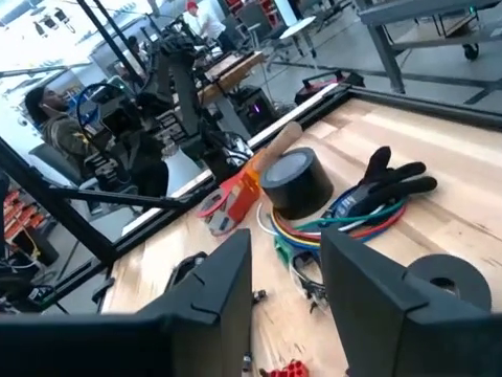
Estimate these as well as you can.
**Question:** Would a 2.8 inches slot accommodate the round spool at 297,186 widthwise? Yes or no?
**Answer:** No

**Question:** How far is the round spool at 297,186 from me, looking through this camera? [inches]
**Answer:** 20.8

